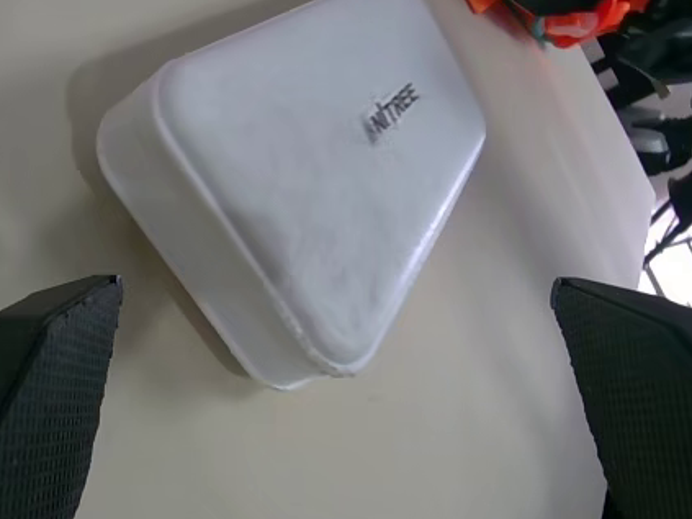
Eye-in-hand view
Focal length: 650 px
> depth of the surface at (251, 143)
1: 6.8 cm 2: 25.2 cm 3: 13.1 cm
3
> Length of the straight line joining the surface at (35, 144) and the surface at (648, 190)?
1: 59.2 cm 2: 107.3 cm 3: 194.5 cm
1
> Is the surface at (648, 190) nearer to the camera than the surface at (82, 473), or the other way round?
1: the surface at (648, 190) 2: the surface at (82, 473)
2
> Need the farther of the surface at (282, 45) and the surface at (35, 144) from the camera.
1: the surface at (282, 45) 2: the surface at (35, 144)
1
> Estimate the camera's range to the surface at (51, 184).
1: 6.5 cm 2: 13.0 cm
2
